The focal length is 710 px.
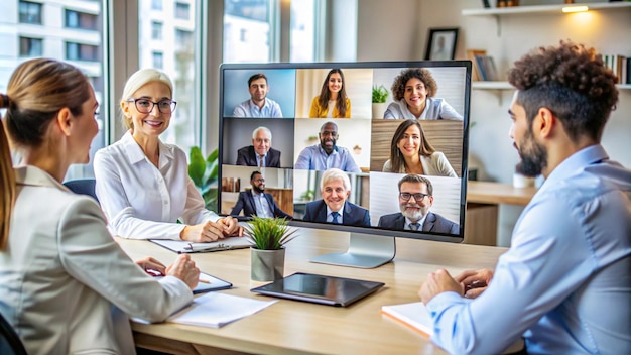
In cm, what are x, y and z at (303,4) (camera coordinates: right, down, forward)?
(-8, -116, 475)

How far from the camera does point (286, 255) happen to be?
2008 millimetres

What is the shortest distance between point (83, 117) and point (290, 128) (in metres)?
0.65

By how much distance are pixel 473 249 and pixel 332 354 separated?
1040 millimetres

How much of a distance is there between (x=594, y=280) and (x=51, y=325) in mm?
989

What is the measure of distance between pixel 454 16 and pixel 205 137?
104 inches

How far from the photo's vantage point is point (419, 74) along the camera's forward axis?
179 cm

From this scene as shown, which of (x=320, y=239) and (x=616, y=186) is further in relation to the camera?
(x=320, y=239)

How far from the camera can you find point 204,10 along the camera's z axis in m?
3.71

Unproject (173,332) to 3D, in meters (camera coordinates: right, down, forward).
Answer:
(-0.27, 0.30, 1.37)

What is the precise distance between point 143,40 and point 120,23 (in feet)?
0.74

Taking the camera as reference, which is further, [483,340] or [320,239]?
[320,239]

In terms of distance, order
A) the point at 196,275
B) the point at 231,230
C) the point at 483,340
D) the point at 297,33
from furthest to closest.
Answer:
the point at 297,33 → the point at 231,230 → the point at 196,275 → the point at 483,340

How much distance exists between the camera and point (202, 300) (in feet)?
5.02

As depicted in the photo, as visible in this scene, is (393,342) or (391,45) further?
(391,45)

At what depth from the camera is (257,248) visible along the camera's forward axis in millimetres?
1721

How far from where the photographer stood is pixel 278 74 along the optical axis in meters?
1.98

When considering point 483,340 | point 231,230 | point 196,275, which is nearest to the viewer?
point 483,340

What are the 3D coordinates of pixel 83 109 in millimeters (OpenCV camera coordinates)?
(-474, -139, 1439)

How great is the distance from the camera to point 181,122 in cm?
362

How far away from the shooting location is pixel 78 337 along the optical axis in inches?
52.0

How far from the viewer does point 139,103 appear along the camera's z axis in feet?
7.45

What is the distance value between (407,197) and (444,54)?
392 cm
